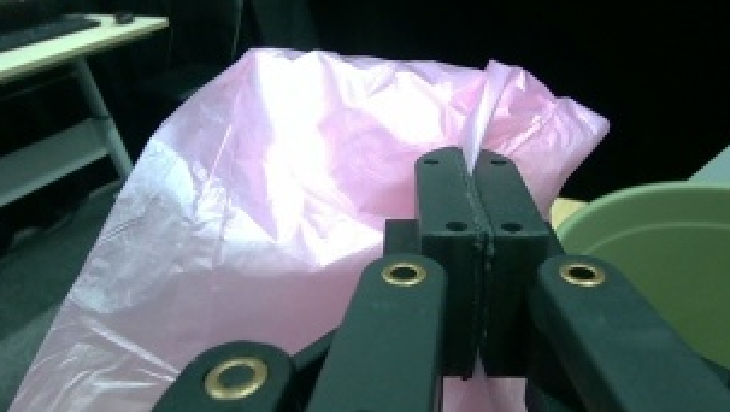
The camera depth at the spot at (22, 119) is 1.93 m.
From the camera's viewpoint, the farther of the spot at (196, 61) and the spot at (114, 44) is the spot at (196, 61).
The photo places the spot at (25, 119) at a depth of 1.94 m.
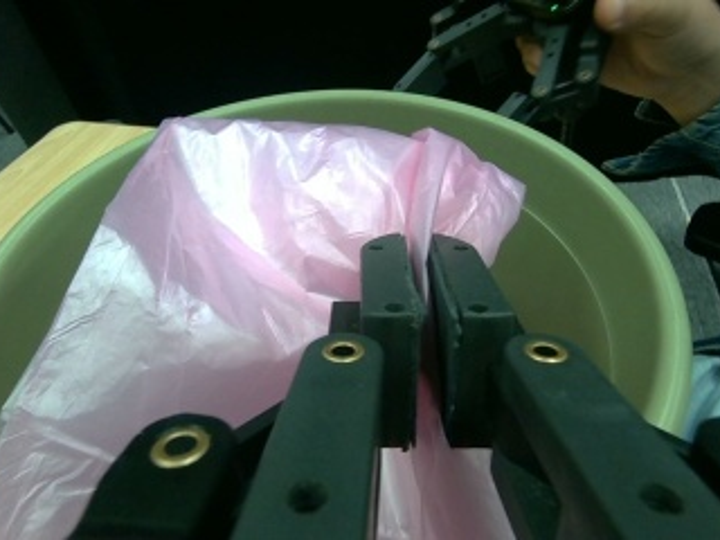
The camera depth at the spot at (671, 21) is 0.26 m.
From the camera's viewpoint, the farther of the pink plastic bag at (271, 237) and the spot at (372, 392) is the pink plastic bag at (271, 237).
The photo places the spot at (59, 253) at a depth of 0.18 m.
